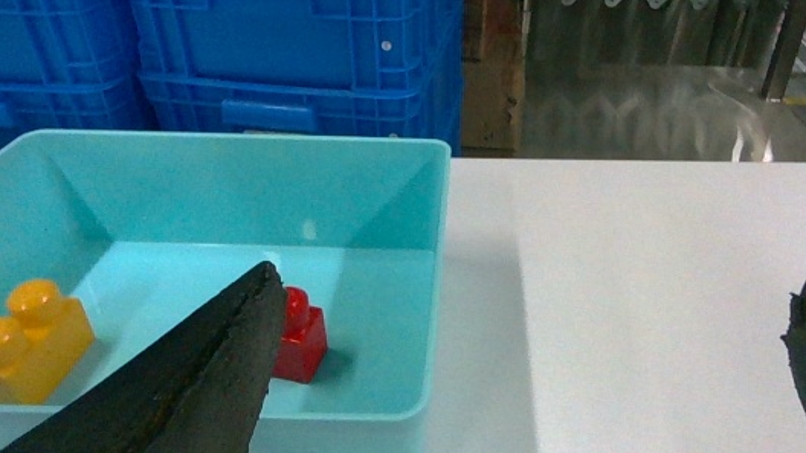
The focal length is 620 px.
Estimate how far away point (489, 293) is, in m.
0.461
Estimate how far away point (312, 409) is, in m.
0.365
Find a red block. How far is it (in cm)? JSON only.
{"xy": [303, 350], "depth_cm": 36.4}
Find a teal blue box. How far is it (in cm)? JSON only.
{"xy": [350, 191], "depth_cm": 46.6}
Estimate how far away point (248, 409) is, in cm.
9.0
